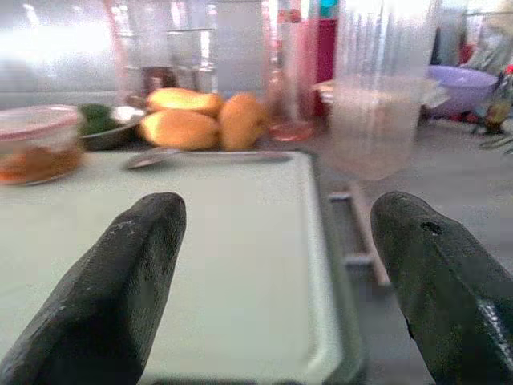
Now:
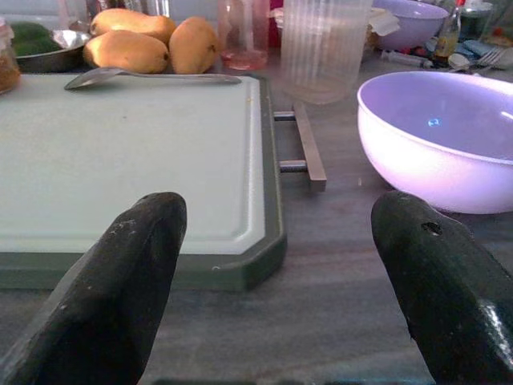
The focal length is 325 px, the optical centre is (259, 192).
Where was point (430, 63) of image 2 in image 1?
[484, 130]
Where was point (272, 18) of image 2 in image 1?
[318, 90]
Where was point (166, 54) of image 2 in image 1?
[217, 132]
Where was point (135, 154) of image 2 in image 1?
[192, 245]
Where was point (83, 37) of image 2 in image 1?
[139, 113]
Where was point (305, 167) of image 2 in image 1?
[372, 261]
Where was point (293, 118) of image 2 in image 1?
[350, 199]
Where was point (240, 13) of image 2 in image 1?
[286, 86]
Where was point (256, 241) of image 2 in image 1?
[334, 367]
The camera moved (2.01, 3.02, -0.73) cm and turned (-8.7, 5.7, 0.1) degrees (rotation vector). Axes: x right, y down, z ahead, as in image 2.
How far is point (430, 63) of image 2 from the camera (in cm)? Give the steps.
In image 1: (484, 130)
Lens distortion: small
Without the rotation = (484, 130) rotated by (8.7, -5.7, -0.1) degrees = (447, 82)
Shift in y = 82 - 63 = 19 px
Pixels from centre = 82 - 192 = -110 px
Depth = (focal length * move down - pixels from centre * move ahead) / shift = (325 * 3.02 - (-110) * (-0.73)) / 19 = (981.5 - 80.3) / 19 = 901.2 / 19 = 47.4 cm
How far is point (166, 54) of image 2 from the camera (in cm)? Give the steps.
In image 1: (217, 132)
Lens distortion: small
Without the rotation = (217, 132) rotated by (8.7, -5.7, -0.1) degrees = (181, 77)
Shift in y = 77 - 54 = 23 px
Pixels from centre = 77 - 192 = -115 px
Depth = (focal length * move down - pixels from centre * move ahead) / shift = (325 * 3.02 - (-115) * (-0.73)) / 23 = (981.5 - 83.95) / 23 = 897.55 / 23 = 39.0 cm
